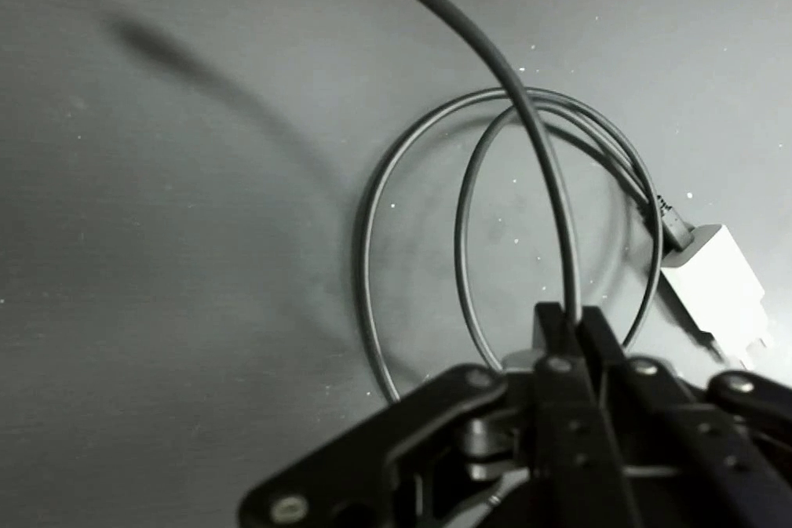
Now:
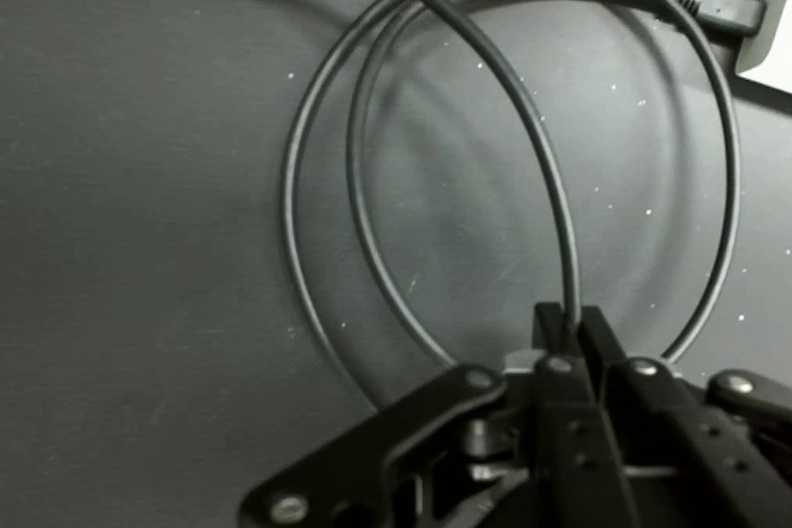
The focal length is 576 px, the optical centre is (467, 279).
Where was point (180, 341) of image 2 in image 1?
[240, 376]
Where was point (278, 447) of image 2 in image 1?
hidden
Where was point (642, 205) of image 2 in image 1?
hidden
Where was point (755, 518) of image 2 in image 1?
on the gripper
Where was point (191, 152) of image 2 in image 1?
[305, 237]
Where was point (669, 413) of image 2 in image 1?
on the gripper
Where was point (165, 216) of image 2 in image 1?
[267, 278]
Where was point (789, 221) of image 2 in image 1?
hidden
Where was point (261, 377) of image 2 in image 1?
[293, 421]
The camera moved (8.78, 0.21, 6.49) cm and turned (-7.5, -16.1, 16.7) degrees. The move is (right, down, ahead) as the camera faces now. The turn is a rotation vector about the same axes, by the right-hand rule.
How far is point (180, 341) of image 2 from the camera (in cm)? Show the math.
Match in image 1: (240, 376)
Lens distortion: small
Without the rotation = (240, 376) rotated by (7.5, 16.1, -16.7) degrees = (436, 331)
Parallax in x = 436 - 180 = 256 px
Pixels from centre = 436 - 467 = -31 px
Depth = (focal length * move right - pixels from centre * move ahead) / parallax = (576 * 8.78 - (-31) * 6.49) / 256 = (5057.28 - (-201.19)) / 256 = 5258.47 / 256 = 20.5 cm
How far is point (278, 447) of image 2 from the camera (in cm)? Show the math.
Match in image 1: hidden, so can't triangulate
Depth by eye ≈ 21.3 cm
